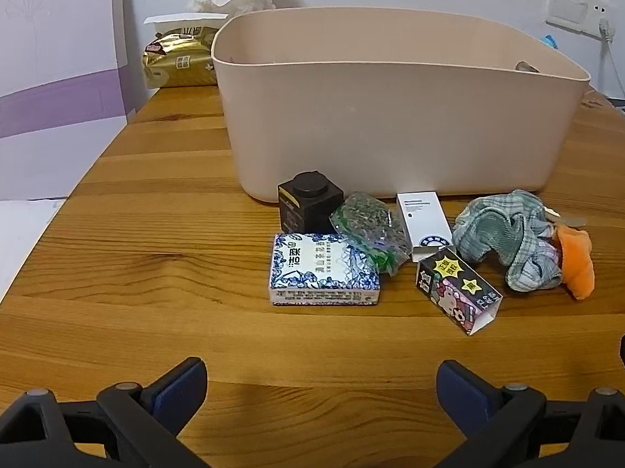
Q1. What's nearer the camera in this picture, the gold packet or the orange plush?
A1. the orange plush

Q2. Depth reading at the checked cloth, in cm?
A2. ~24.1 centimetres

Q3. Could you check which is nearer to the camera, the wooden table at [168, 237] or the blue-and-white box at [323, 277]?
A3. the blue-and-white box

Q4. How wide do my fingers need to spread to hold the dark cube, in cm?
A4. ~4.4 centimetres

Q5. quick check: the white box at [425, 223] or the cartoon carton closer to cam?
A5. the cartoon carton

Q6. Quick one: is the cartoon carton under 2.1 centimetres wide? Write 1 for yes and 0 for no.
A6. 0

